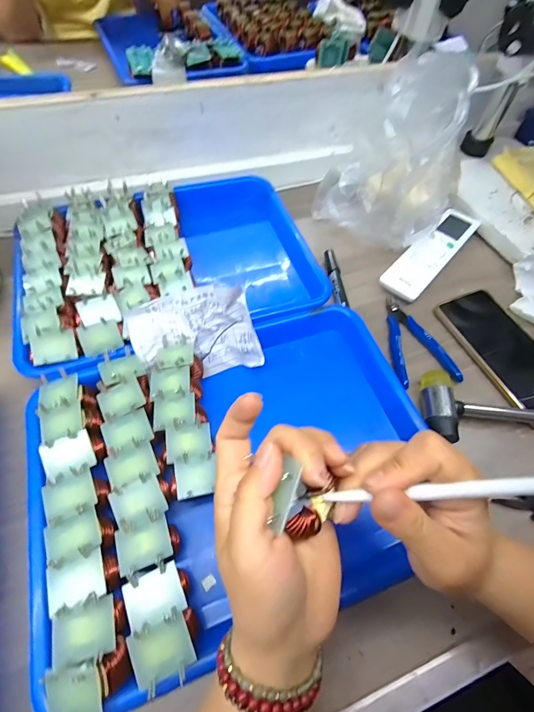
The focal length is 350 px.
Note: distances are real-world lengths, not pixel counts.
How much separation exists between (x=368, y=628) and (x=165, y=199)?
477 millimetres

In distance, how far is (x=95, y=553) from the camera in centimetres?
24.0

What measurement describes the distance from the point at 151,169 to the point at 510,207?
1.610 feet

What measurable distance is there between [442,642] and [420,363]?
0.250m

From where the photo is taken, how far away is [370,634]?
0.262 m

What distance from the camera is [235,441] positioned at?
7.91 inches

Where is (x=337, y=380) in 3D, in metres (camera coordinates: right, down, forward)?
(0.075, 0.026, 0.371)

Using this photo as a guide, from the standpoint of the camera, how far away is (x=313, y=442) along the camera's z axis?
18.2 centimetres

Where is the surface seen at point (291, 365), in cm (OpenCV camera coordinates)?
(2.7, 1.0, 37.8)

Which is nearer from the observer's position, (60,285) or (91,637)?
(91,637)

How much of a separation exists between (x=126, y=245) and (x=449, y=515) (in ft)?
1.276

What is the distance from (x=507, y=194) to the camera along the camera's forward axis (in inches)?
19.76

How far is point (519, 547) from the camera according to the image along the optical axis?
227 mm

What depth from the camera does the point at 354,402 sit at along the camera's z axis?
36.4 cm

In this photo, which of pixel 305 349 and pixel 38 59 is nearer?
pixel 305 349

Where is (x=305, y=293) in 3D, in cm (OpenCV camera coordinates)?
(4.7, -7.5, 41.9)

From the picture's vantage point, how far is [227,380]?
36.4cm

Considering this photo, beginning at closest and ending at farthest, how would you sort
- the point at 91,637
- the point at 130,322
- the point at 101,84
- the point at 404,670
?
the point at 91,637 → the point at 404,670 → the point at 130,322 → the point at 101,84

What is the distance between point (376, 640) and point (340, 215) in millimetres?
435

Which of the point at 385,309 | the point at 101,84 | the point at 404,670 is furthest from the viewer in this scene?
the point at 101,84

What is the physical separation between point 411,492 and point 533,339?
1.077ft

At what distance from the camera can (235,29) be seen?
748mm

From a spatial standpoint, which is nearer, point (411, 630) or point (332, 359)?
point (411, 630)
